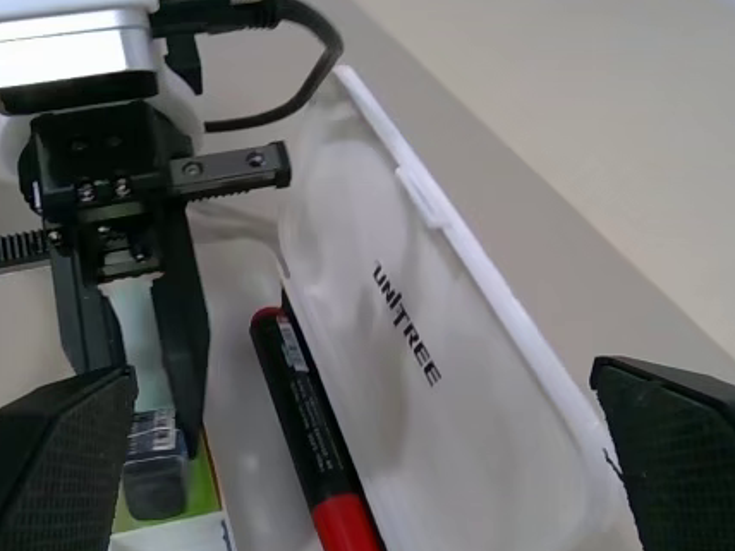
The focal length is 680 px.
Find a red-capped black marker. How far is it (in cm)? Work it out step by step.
Pixel: (313, 445)
Edge pixels: (294, 463), (343, 443)
Size in the image = √((343 − 294)² + (463 − 443)²) = 53 px
Physical size ≈ 1.8 cm
Depth = focal length × physical size / size in the image = 680 × 1.8 / 53 = 23.1 cm
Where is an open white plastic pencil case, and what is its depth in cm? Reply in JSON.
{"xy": [490, 426], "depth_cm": 17.5}
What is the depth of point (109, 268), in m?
0.196
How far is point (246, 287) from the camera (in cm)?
30.0
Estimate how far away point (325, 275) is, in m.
0.270
